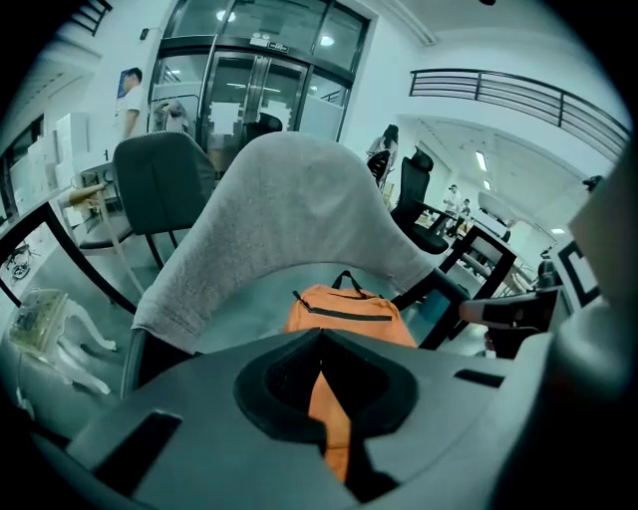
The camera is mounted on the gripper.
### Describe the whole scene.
This is a wide-angle view of a bright indoor space, like an office or lab, with white walls, tall glass doors and an upper-level railing. A chair with grey fabric over its back stands in front, with an orange bag by it, and more chairs and tables are around. A few people are in the background.

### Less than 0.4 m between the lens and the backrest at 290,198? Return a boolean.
true

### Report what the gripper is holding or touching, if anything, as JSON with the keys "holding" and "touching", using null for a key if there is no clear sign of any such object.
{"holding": null, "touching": null}

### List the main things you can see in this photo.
An orange bag, several chairs, a small ornate stool, tables, glass doors, a balcony railing and a few people are in view.

